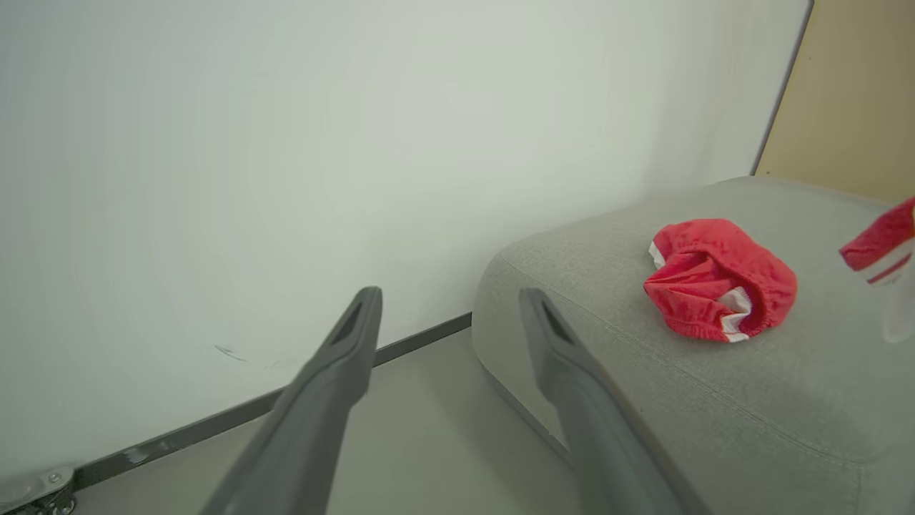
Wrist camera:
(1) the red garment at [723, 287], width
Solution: around 153 mm
